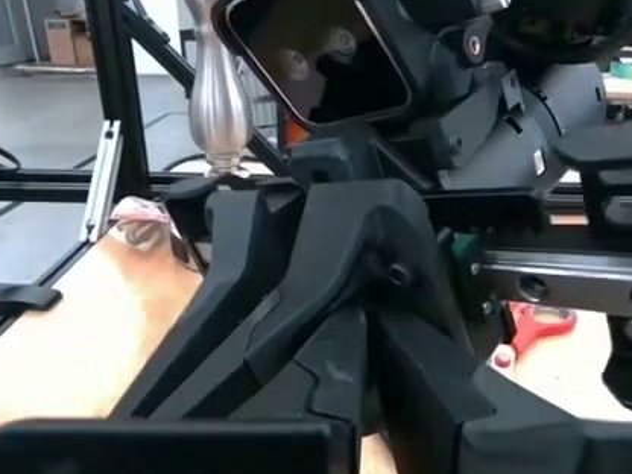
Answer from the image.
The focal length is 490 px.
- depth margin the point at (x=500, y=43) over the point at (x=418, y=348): 6.9 centimeters
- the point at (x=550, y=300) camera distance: 9.7 centimeters
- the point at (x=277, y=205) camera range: 13.6 centimeters
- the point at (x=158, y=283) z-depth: 45.0 centimeters
